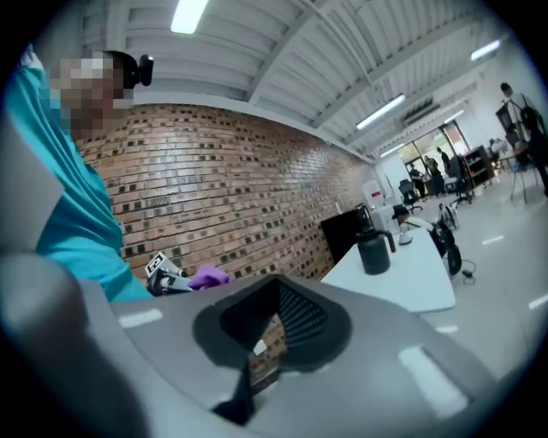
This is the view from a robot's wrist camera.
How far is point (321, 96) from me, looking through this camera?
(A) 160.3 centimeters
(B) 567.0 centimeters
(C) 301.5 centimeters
(A) 160.3 centimeters
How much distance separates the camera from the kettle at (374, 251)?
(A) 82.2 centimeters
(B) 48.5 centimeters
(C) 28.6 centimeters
(B) 48.5 centimeters
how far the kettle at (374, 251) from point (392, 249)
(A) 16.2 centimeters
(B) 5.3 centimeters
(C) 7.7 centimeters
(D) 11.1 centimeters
(C) 7.7 centimeters
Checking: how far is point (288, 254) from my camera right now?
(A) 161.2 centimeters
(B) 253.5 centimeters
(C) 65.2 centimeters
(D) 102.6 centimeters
(D) 102.6 centimeters
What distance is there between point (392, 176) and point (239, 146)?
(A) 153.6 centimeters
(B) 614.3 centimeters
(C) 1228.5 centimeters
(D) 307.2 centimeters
(B) 614.3 centimeters
